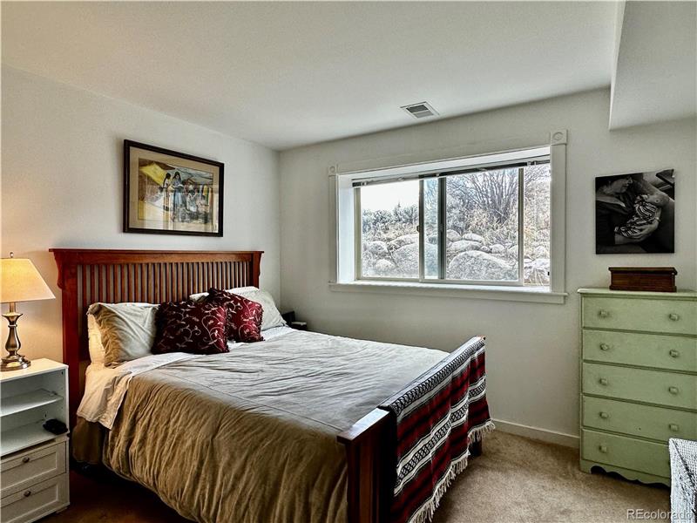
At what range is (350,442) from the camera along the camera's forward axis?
1206mm

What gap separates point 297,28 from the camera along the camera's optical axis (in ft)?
6.19

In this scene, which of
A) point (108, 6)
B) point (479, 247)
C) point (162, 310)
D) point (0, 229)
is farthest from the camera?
point (479, 247)

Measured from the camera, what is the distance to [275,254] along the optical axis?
415cm

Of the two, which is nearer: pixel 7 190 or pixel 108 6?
pixel 108 6

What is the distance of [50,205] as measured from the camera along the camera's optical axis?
2463 mm

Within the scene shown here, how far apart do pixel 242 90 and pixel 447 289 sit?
2.14 metres

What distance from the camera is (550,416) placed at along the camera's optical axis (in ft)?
9.22

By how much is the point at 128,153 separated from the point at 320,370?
2.10 metres

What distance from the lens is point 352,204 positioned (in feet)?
13.0

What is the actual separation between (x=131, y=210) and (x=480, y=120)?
275cm

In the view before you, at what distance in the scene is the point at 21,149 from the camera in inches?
91.4

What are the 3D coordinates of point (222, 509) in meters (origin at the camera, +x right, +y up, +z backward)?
(-0.53, -1.04, -1.62)

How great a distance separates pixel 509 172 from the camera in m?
3.18

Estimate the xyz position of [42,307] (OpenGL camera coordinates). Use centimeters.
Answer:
(-191, -29, -241)

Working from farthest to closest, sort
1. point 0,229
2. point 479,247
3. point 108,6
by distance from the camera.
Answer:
1. point 479,247
2. point 0,229
3. point 108,6

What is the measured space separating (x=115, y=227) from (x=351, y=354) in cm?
193

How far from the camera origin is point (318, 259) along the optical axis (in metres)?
3.93

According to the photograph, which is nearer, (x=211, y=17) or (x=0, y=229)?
(x=211, y=17)

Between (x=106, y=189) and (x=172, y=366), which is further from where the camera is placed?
(x=106, y=189)

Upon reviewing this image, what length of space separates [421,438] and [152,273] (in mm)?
2353

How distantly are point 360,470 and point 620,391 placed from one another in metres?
1.85

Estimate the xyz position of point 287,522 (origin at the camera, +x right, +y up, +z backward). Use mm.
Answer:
(-225, -971, -1439)
